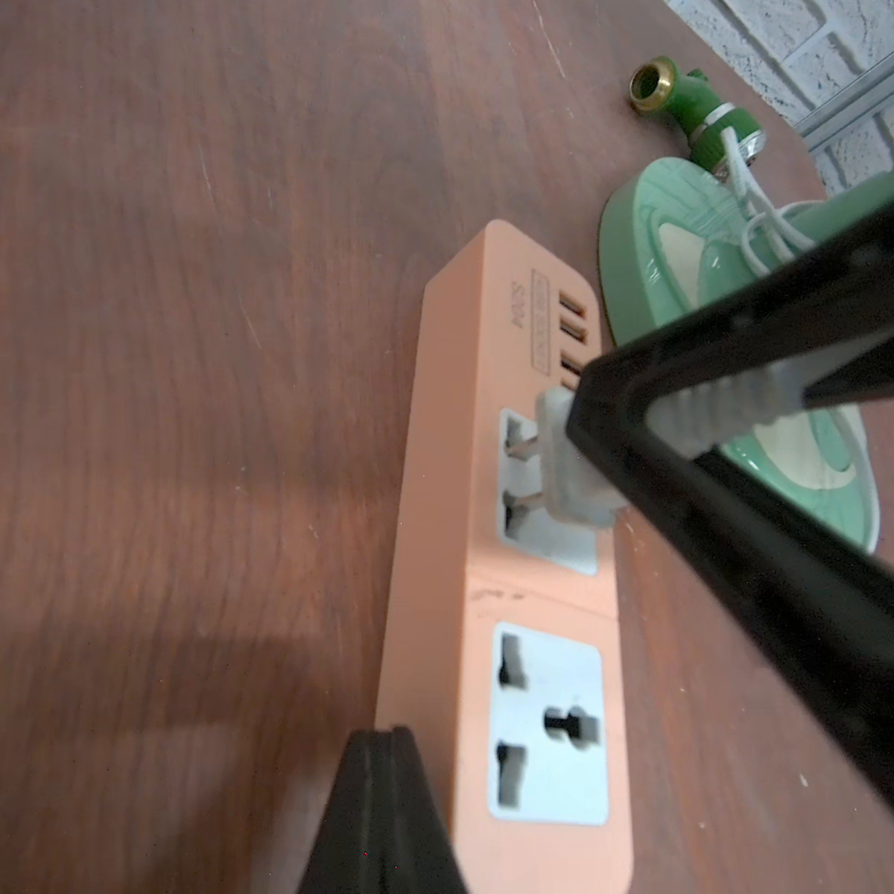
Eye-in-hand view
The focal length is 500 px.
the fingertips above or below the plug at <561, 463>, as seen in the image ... Below
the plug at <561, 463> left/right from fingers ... Right by 4cm
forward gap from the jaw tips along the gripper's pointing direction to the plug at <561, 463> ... 3cm
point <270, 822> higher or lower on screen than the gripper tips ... Lower
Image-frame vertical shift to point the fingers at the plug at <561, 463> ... Up
